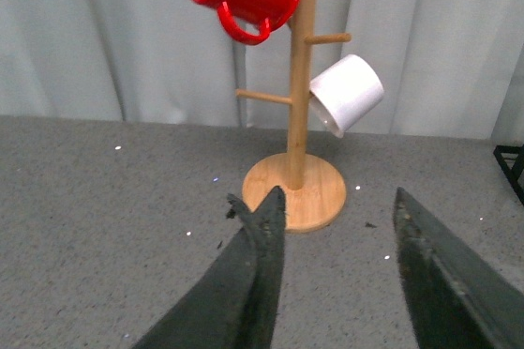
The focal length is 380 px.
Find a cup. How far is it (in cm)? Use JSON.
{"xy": [347, 91], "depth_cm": 38.8}
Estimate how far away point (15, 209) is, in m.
0.429
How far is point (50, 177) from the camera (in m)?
0.473
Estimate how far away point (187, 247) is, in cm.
40.0
